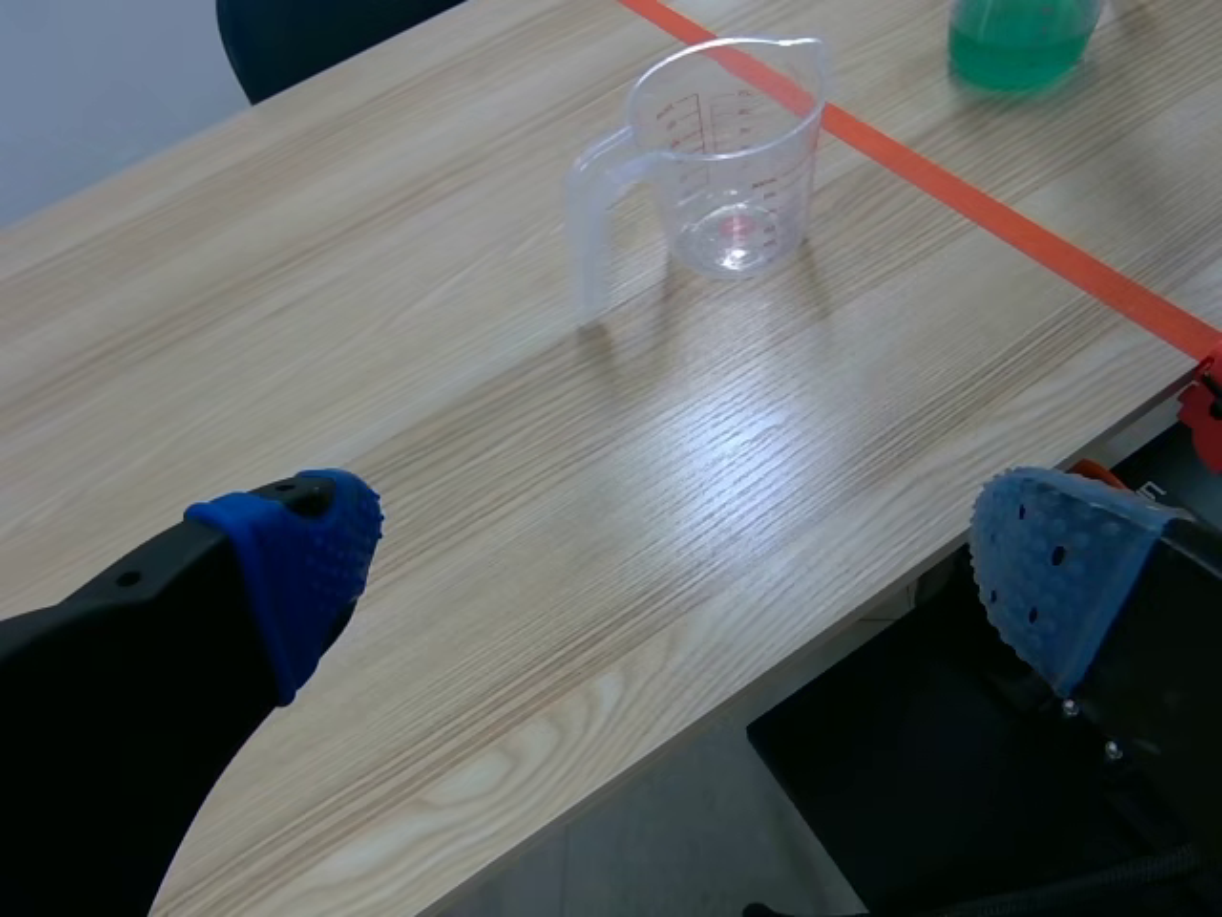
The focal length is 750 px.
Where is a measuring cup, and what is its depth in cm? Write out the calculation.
Pixel: (728, 209)
Edges: (666, 60), (729, 278)
Size in the image = √((729 - 666)² + (278 - 60)²) = 227 px
Actual size ≈ 11.0 cm
Depth = focal length · actual size / size in the image = 750 · 11.0 / 227 = 36.3 cm
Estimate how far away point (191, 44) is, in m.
0.901
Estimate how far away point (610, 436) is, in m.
0.354
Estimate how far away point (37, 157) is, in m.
0.705
